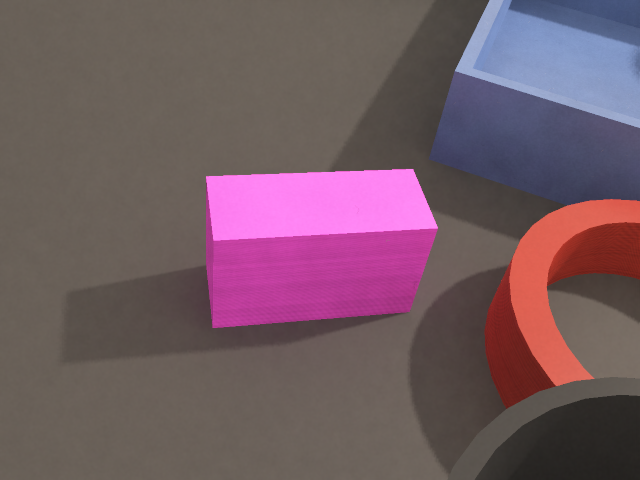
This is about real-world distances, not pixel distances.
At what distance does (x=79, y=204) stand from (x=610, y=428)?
17.6 centimetres

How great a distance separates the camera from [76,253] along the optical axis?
0.690ft

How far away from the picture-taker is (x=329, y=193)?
188 mm

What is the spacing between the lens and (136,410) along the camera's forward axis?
0.177 metres

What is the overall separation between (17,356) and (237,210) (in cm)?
7.1

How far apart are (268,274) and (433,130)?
121mm

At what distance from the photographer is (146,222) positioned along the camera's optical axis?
0.223m

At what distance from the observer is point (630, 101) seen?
0.995ft

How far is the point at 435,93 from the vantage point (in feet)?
0.968

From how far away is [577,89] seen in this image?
1.001 feet

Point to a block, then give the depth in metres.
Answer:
(314, 245), 0.180 metres

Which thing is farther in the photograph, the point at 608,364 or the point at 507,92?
the point at 507,92

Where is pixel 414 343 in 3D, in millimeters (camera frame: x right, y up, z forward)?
(28, -30, 202)

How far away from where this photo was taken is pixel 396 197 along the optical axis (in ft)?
0.625

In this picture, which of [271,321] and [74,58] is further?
[74,58]

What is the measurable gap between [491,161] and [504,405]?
0.322ft

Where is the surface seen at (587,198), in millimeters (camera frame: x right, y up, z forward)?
(96, 15, 248)

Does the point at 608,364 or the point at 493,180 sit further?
the point at 493,180
